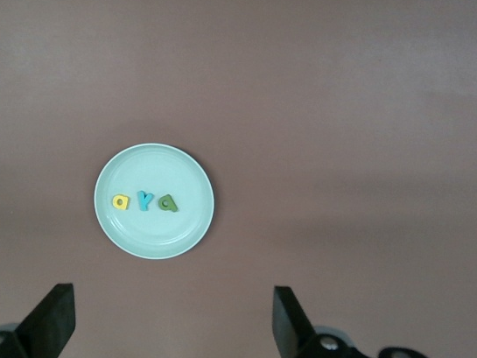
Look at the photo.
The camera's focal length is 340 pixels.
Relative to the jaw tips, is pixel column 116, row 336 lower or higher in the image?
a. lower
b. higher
a
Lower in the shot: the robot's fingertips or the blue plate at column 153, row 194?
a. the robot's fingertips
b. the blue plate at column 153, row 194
a
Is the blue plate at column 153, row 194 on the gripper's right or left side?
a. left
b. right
a
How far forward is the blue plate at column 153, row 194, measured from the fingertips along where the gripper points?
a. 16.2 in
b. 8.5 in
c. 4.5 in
a
